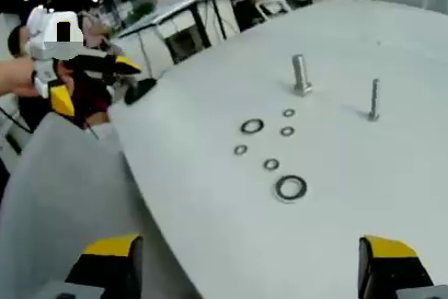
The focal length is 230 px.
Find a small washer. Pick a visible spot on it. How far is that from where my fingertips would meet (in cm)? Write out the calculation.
Where the fingertips would meet: at (246, 244), depth ≈ 12.5 cm
Small washer: at (283, 180), depth ≈ 25.5 cm
Ahead = object depth - fingertip depth = 25.5 - 12.5 = 13.0 cm
Right of the fingertips ≈ 4.5 cm
Down from the fingertips ≈ -1.5 cm
Straight-line distance = sqrt(ahead^2 + right^2 + down^2) = sqrt(13.0^2 + 4.5^2 + (-1.5)^2) = 13.8 cm
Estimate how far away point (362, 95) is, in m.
0.32
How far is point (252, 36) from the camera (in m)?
0.80
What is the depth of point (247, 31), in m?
0.89
